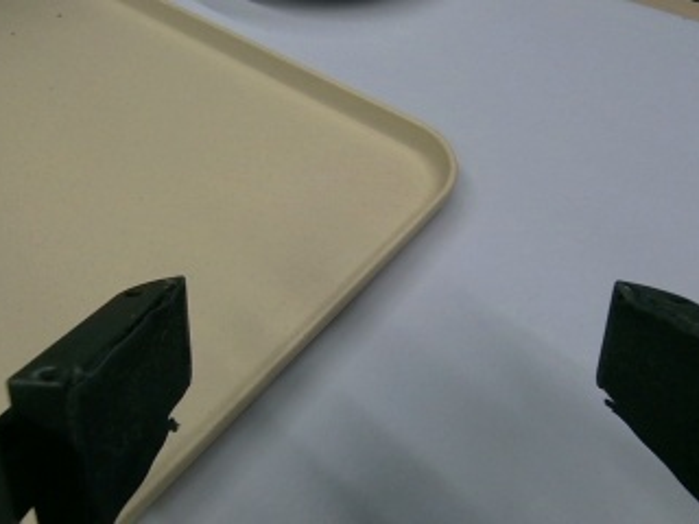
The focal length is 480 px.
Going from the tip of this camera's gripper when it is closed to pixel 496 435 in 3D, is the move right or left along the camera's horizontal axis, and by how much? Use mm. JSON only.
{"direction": "right", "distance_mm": 38}

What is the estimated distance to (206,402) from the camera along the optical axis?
0.15m

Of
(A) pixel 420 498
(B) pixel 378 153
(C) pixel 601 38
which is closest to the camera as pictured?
(A) pixel 420 498

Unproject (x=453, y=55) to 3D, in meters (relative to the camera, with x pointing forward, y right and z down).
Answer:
(0.280, 0.061, -0.122)

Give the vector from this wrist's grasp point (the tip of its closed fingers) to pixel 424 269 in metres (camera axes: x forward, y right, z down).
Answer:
(0.074, 0.021, -0.003)

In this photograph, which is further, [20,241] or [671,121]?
[671,121]

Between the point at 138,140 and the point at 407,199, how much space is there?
131 millimetres

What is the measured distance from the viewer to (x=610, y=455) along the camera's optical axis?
0.14 m

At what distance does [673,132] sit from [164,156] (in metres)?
0.25

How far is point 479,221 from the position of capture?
20.2 cm

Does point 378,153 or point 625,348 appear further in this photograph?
point 378,153

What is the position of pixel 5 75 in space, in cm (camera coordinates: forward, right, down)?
(25.6, -18.8, -10.2)

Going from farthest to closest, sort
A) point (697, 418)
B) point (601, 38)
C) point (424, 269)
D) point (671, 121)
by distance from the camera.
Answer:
point (601, 38) > point (671, 121) > point (424, 269) > point (697, 418)

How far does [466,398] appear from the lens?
15.5 cm

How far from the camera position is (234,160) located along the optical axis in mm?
218

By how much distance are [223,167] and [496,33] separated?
19.6 cm

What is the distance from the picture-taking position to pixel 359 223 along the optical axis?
19.6cm

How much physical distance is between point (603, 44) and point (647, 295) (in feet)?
0.90

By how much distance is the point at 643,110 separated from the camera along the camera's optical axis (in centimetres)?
25.2

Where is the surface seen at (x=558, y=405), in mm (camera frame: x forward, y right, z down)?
(155, 68, 47)

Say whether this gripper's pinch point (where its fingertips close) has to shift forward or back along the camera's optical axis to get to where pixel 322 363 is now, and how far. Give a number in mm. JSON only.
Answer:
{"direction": "forward", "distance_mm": 49}

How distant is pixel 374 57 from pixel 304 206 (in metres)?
0.12

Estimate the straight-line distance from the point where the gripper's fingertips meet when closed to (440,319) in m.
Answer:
0.07

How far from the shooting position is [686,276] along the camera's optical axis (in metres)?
0.19

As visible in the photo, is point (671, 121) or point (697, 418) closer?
point (697, 418)

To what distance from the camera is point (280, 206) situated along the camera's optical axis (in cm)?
20.2

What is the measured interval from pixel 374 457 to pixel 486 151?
153 millimetres
